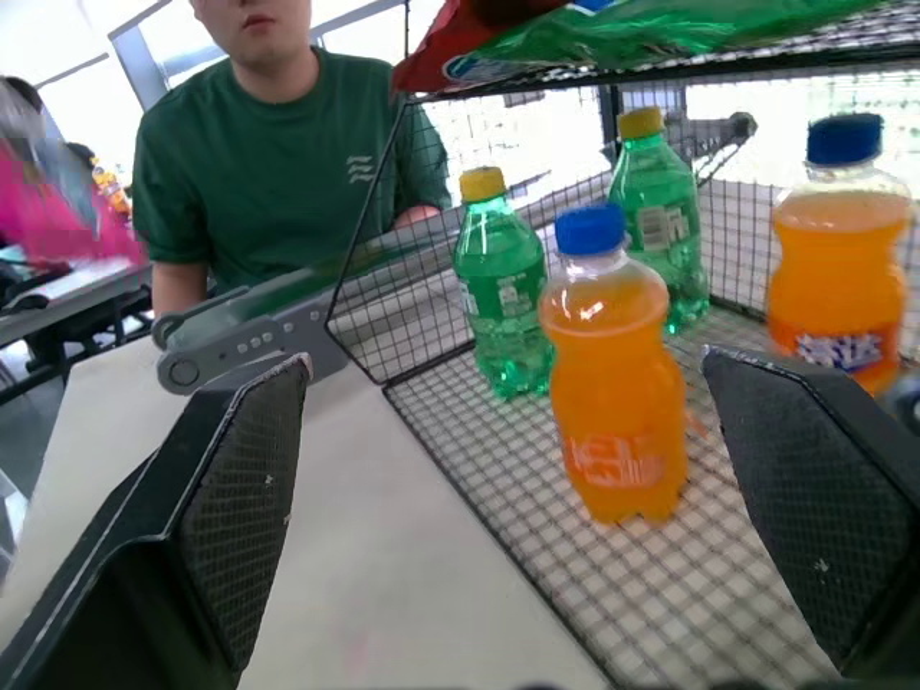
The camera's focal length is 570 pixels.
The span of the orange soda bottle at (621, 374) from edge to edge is 5.5 cm.
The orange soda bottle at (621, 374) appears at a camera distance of 25.7 cm.
